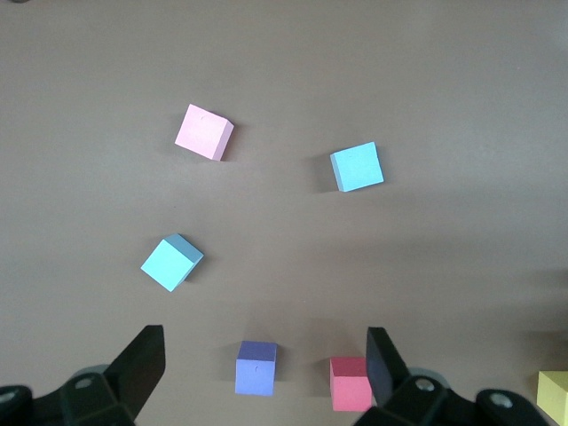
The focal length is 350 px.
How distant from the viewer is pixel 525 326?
0.58m

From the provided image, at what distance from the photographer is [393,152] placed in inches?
21.87

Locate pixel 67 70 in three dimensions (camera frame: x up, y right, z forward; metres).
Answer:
(0.238, -0.358, 0.555)

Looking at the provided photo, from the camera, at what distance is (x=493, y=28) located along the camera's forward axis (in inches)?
20.88

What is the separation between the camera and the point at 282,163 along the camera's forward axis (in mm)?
563

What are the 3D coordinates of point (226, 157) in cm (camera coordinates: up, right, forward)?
(9.7, -9.8, 56.4)

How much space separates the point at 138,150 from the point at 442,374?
2.122ft

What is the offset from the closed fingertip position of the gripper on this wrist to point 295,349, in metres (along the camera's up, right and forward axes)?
(-0.168, 0.026, 0.433)

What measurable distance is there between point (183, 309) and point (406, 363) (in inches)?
15.76

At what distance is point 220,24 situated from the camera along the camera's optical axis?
1.777 ft

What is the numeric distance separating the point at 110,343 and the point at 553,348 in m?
0.77

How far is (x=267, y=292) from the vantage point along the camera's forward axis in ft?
1.93

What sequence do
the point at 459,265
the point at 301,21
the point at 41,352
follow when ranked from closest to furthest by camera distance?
the point at 301,21
the point at 459,265
the point at 41,352

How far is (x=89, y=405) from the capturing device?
0.09 meters

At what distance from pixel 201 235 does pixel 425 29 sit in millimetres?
487

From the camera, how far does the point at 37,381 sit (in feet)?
2.03

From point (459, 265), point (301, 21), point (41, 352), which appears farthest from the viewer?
point (41, 352)

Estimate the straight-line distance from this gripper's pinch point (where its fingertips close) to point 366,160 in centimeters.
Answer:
38.4

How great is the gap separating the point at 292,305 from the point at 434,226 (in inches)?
10.70

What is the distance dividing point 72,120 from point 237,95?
27.8 centimetres

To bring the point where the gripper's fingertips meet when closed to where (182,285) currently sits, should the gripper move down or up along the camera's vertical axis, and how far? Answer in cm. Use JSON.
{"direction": "down", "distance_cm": 5.5}

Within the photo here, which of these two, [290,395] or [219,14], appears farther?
[290,395]

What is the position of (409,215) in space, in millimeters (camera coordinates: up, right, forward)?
(3, 202, 566)

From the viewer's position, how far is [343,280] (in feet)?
1.91

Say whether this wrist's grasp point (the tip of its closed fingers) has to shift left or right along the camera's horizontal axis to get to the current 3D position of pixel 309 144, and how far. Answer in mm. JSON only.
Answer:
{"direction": "right", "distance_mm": 47}

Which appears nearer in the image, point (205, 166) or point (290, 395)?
point (205, 166)
